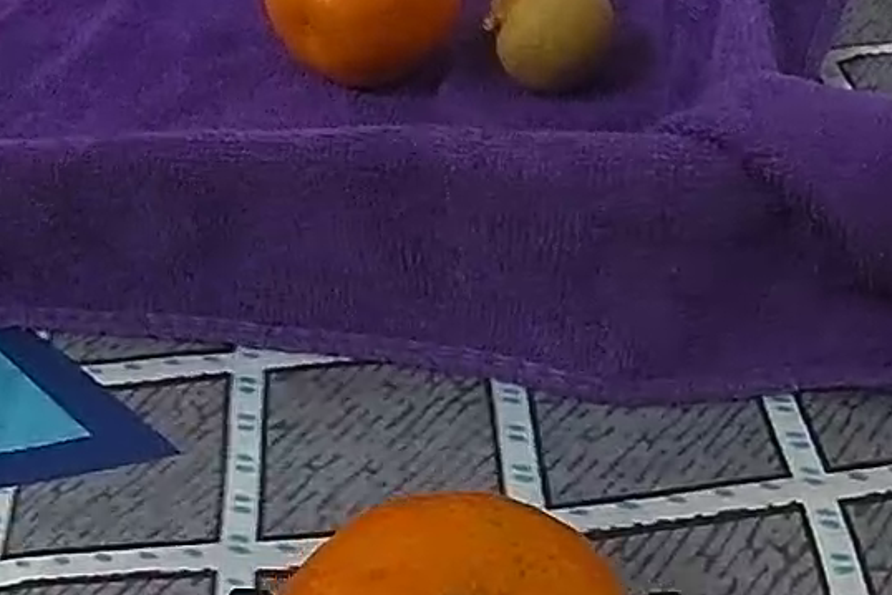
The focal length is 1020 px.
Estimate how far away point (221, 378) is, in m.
0.169
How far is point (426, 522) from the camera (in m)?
0.108
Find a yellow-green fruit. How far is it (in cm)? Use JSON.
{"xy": [551, 20], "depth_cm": 19.8}
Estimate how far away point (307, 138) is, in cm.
15.2
